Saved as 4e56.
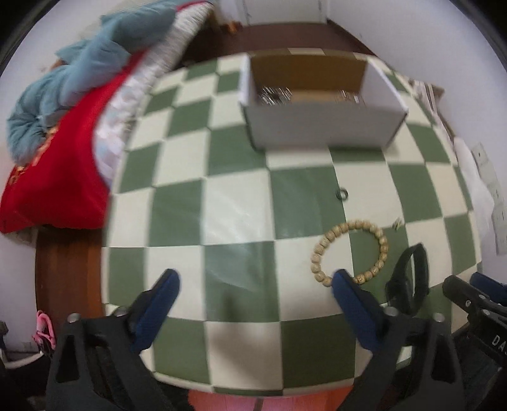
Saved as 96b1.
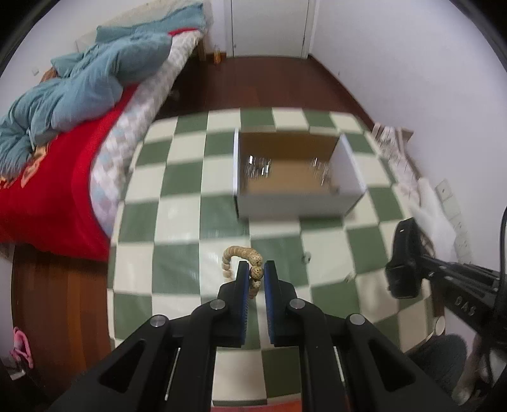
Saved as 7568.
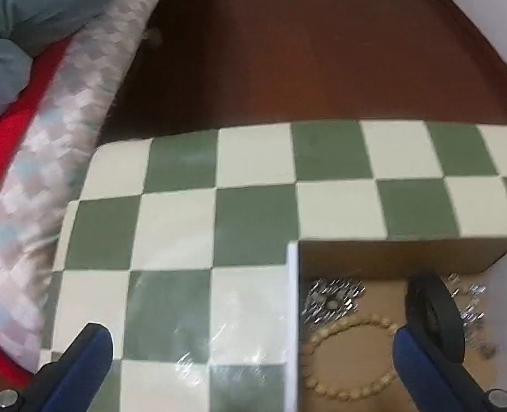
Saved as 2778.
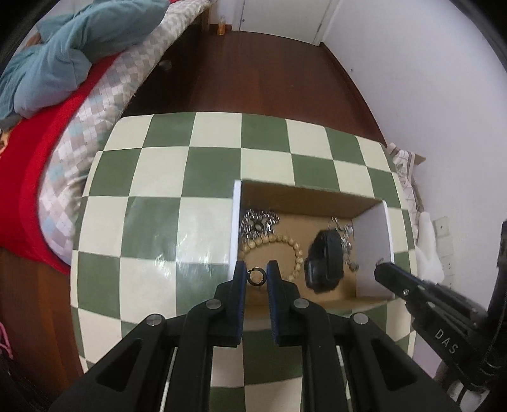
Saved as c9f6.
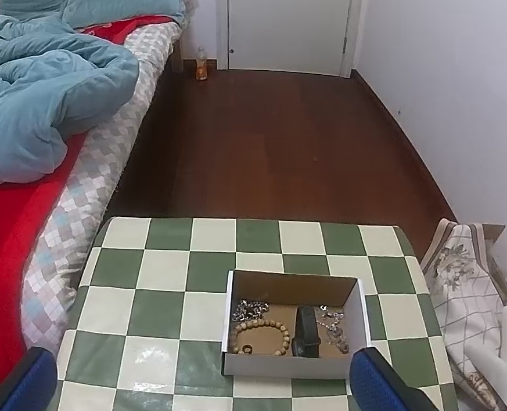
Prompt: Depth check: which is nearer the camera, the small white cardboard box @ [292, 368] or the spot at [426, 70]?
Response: The small white cardboard box @ [292, 368].

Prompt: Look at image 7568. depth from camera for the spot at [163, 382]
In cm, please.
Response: Roughly 23.6 centimeters.

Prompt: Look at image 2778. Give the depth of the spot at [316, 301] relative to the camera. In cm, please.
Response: Roughly 21.9 centimeters.

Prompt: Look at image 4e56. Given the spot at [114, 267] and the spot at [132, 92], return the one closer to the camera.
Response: The spot at [114, 267].

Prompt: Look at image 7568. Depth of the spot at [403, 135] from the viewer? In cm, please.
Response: Roughly 33.4 centimeters.

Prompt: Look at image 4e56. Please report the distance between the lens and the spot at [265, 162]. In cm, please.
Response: Roughly 21.8 centimeters.

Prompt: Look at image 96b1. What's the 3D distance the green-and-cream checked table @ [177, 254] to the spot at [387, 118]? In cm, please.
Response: Roughly 128.9 centimeters.

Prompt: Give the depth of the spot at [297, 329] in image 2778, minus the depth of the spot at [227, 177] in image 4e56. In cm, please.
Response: -15.5 centimeters.

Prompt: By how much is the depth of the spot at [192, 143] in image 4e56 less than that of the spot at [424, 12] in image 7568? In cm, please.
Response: 103.9 centimeters.

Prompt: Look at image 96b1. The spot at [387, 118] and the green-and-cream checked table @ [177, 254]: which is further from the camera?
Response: The spot at [387, 118].

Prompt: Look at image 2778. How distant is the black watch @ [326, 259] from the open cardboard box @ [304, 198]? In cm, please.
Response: Roughly 7.0 centimeters.

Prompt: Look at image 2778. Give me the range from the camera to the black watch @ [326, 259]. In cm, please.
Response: Roughly 19.1 centimeters.

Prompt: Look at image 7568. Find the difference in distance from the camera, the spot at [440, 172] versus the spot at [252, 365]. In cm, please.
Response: Roughly 6.9 centimeters.

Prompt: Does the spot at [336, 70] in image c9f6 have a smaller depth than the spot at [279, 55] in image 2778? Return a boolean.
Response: False

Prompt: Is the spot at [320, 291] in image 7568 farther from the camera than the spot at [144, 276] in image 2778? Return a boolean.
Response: True

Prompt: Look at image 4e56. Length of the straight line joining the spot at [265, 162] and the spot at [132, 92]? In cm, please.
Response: Roughly 40.8 centimeters.

